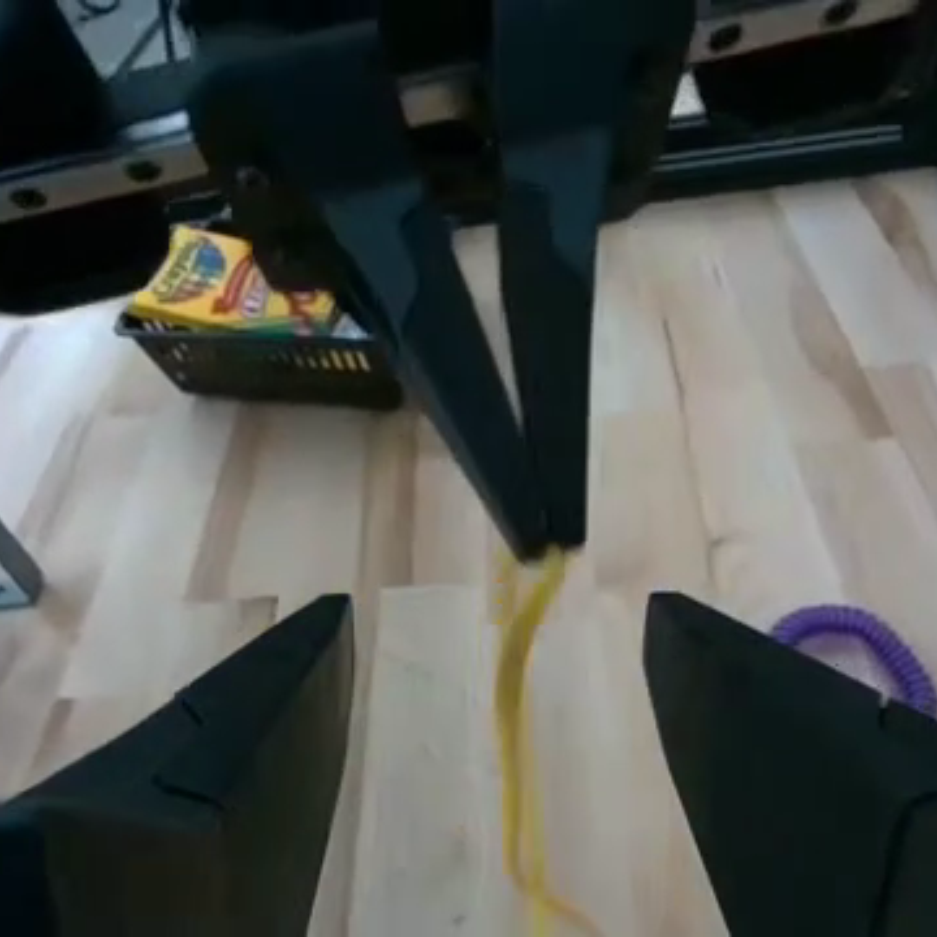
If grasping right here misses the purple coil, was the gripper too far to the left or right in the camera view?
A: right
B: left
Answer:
B
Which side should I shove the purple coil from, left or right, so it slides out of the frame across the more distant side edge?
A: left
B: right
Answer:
B
